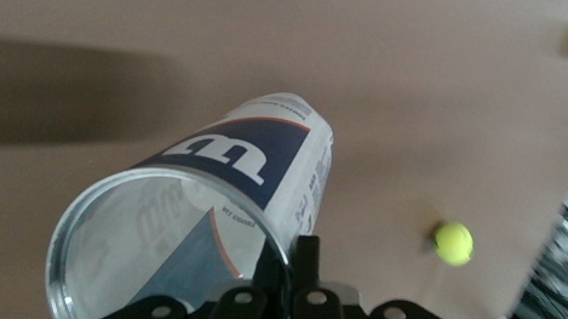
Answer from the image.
Q: If someone said the yellow-green felt tennis ball at (453, 237) is to the right of the can at (213, 210) in this photo, would they be wrong?
A: no
Q: Suppose we store range-from-camera for the can at (213, 210) and the yellow-green felt tennis ball at (453, 237). Which gets the minimum of the two ranges, the yellow-green felt tennis ball at (453, 237) or the can at (213, 210)?
A: the can
Q: Suppose the yellow-green felt tennis ball at (453, 237) is moved to where the can at (213, 210) now sits. Which way does it go in the image, left or right?
A: left
Q: If you set aside whichever of the yellow-green felt tennis ball at (453, 237) and the can at (213, 210) is farther from the camera, is the yellow-green felt tennis ball at (453, 237) what remains?
A: no
